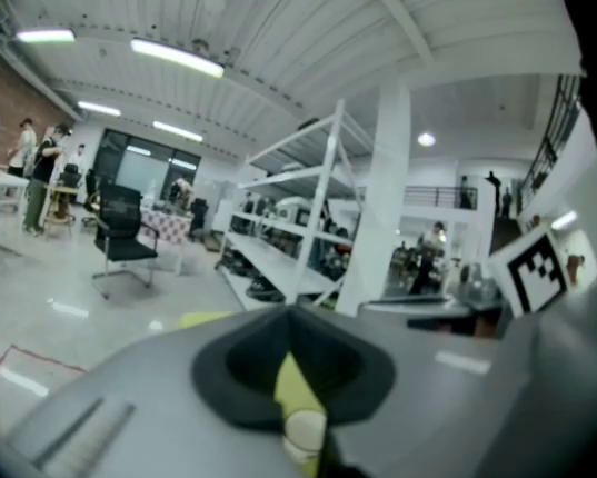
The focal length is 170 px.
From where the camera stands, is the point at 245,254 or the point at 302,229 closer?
the point at 302,229

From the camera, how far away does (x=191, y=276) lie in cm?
201.2

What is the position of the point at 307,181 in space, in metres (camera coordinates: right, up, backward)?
(0.080, 0.488, -1.375)

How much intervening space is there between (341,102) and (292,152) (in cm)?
89.9

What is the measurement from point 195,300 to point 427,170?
8224 mm

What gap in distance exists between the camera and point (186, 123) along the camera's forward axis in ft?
9.156

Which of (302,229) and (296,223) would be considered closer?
(302,229)

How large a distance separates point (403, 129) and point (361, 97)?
110.0cm

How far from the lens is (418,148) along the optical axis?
515.1 cm

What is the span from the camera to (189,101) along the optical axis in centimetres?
222.2

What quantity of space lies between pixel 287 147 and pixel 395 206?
123.4 cm

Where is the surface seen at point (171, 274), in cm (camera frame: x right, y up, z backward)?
(-163.0, -49.1, -183.3)

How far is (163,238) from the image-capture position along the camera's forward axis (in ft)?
5.469

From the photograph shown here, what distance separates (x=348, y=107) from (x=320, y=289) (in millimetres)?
2418

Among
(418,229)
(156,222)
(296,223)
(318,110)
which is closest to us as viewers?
(296,223)

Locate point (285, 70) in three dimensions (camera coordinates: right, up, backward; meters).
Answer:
(-0.126, 2.073, -1.481)

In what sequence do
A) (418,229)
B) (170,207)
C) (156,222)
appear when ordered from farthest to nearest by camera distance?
1. (418,229)
2. (170,207)
3. (156,222)

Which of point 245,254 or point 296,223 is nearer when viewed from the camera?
point 296,223

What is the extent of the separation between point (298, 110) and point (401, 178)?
198.5 centimetres

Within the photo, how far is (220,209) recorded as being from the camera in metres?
4.842

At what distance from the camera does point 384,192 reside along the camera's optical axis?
113.1cm

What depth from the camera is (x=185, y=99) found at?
2.140 m

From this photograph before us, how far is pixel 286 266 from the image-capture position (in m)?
1.658
